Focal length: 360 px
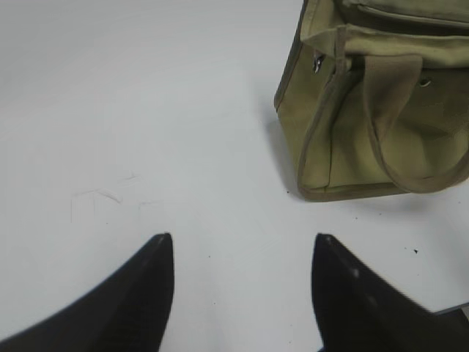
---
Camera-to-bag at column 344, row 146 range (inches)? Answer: Looks like 13.9 in.
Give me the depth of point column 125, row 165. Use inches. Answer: Estimated at 15.9 in.
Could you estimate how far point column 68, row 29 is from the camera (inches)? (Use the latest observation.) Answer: The depth is 23.1 in.
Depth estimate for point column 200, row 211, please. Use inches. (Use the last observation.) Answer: 14.5 in or so.
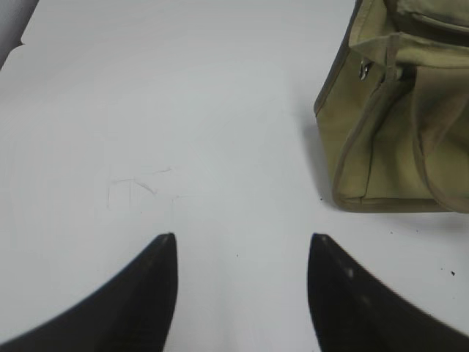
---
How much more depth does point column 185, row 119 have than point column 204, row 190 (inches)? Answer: It's 2.9 in farther away.
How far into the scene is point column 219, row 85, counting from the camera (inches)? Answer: Around 20.0 in.
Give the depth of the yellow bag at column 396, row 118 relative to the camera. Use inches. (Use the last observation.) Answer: I'd estimate 12.1 in.
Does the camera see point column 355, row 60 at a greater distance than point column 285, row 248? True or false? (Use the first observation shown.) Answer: false
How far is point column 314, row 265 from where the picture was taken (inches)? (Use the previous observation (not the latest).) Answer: It's about 4.5 in away.
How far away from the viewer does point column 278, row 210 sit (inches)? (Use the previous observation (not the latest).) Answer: Around 14.8 in.
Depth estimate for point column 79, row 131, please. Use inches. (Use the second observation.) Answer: It's 17.2 in away.
